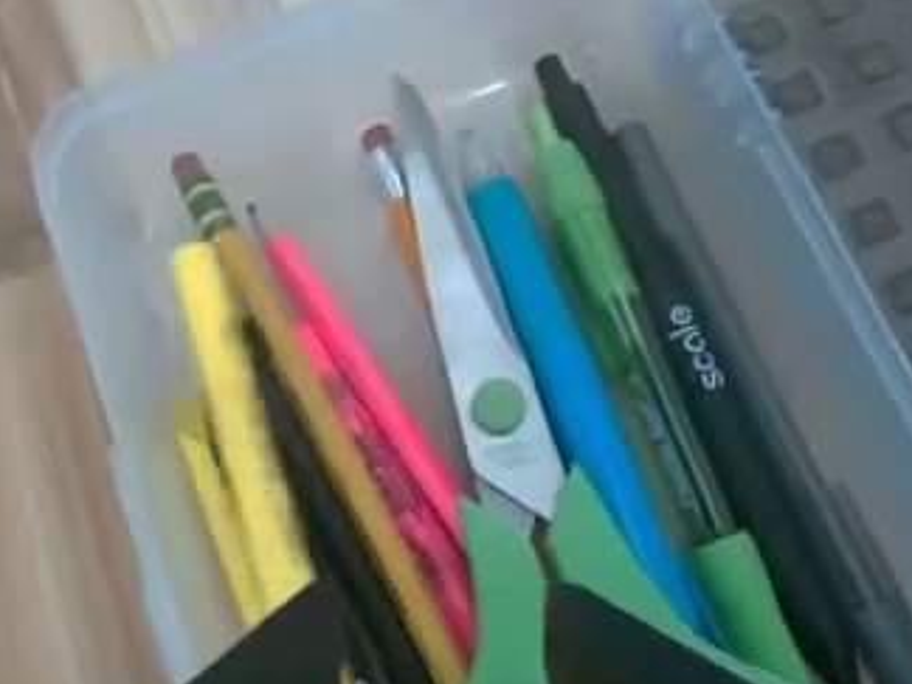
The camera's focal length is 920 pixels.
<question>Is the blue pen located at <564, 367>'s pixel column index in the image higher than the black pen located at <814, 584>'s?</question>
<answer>No.</answer>
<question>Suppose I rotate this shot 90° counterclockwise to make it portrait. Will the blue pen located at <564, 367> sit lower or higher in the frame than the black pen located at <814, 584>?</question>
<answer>Lower.</answer>
